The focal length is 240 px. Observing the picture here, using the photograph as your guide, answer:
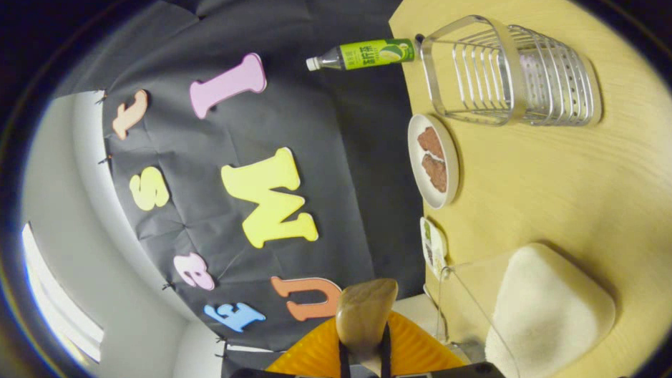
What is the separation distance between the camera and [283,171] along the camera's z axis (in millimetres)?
714

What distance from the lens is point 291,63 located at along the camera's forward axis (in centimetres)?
58.3

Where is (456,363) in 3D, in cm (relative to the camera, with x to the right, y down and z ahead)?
(4.4, 7.3, 5.3)

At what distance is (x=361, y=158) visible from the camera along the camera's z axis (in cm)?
66.6

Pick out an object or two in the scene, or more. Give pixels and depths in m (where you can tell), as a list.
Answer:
- rice container (549, 311)
- wire chopstick holder (510, 75)
- green-labelled bottle (370, 54): 0.334 m
- spoon (366, 313): 0.080 m

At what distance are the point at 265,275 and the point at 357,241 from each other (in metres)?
0.43

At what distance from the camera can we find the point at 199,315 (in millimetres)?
947

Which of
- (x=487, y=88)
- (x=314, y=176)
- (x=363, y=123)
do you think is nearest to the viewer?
(x=487, y=88)

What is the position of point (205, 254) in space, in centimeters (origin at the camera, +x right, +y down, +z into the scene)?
(-57.3, 29.4, 84.4)

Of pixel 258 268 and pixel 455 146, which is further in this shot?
pixel 258 268

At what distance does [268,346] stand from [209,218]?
84.7cm

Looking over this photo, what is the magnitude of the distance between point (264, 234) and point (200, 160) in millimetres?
395

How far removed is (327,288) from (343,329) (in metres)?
0.85

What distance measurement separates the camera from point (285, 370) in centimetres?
5.8

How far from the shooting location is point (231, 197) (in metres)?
0.78

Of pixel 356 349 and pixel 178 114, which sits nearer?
pixel 356 349

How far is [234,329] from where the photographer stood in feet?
3.13

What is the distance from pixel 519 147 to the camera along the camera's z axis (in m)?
0.19
